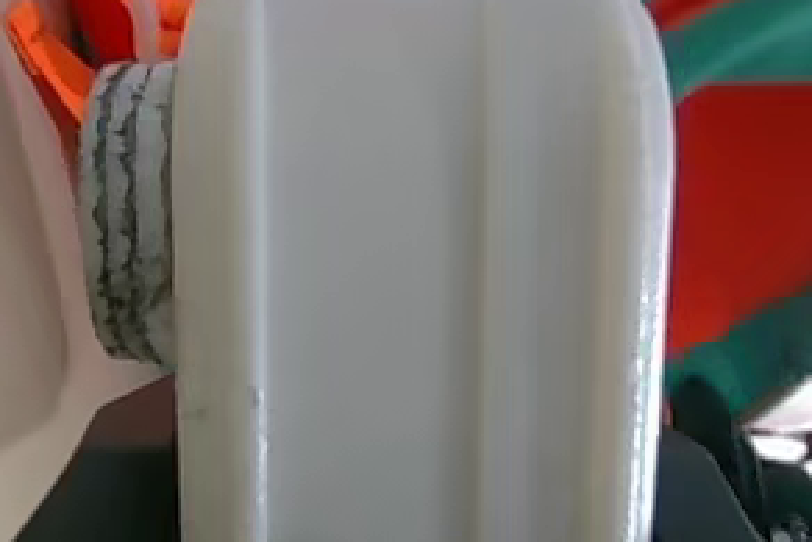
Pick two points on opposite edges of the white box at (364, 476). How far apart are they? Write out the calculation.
Real span ≈ 2.7 cm
Endpoints: (182, 476), (654, 476)
Apparent span = 654 − 182 = 472 px
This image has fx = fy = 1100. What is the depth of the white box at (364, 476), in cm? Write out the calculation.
Distance = focal length × real span / apparent span = 1100 × 2.7 / 472 = 6.3 cm
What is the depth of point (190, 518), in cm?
6.4
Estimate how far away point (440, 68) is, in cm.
6.4
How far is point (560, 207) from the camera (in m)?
0.063
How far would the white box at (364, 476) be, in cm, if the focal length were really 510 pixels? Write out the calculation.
Distance = focal length × real span / apparent span = 510 × 2.7 / 472 = 2.9 cm
